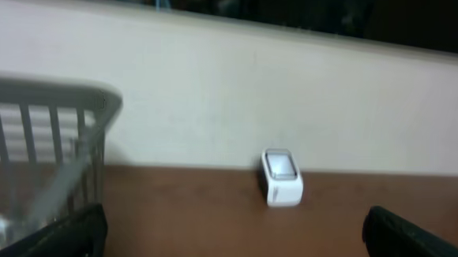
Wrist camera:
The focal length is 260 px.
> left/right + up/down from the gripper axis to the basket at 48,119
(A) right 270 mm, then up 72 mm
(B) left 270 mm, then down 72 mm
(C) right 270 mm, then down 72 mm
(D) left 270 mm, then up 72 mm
B
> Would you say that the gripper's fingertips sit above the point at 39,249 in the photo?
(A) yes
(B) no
A
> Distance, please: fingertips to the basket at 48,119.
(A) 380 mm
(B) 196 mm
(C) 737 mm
A
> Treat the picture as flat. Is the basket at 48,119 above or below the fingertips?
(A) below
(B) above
B
